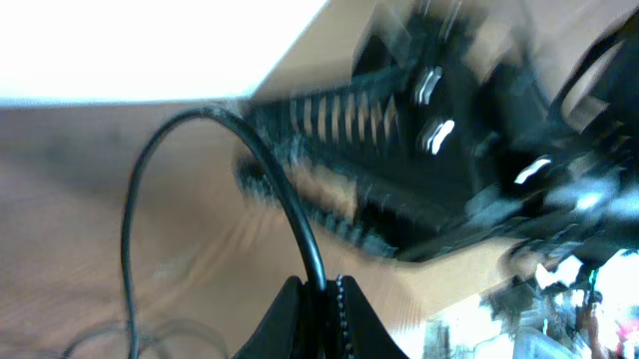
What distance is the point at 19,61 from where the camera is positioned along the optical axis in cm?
39.7

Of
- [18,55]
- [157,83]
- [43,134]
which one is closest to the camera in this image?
[18,55]

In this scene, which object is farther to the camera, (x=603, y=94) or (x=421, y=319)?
(x=421, y=319)

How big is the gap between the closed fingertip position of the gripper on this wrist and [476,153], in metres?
0.070

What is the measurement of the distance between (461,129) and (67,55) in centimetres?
53.0

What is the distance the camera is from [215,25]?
0.585 metres

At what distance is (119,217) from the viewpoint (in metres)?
0.450

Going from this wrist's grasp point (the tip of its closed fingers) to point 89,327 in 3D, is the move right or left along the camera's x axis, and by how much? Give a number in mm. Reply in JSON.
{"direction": "left", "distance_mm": 255}

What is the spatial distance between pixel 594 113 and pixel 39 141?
58.6cm

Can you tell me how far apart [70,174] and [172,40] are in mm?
267

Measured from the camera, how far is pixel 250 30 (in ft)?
2.193

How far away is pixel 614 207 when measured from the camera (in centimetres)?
14.2

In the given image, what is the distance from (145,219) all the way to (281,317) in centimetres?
48.2

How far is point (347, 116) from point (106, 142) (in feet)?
1.715

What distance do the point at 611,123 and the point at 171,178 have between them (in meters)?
0.569

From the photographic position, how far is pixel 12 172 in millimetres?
390

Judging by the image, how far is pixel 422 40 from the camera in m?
0.166

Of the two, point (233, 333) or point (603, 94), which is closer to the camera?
point (603, 94)

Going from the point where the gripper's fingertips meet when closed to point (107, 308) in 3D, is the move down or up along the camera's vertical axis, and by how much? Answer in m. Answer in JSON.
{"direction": "down", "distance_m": 0.118}

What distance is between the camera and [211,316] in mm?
459

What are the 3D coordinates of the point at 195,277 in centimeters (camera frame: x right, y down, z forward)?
(-18.8, 14.5, 47.9)

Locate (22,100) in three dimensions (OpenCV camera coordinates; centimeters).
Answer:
(-41.5, -11.0, 44.5)

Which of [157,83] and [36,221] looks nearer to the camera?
[36,221]

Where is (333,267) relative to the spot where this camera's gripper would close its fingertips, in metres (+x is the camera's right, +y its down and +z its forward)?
(0.028, 0.165, 0.636)

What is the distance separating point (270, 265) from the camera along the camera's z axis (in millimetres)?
599

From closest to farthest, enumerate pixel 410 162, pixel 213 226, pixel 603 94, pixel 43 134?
pixel 410 162
pixel 603 94
pixel 43 134
pixel 213 226

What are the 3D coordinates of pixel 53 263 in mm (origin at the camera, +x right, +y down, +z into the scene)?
(-306, 96, 365)
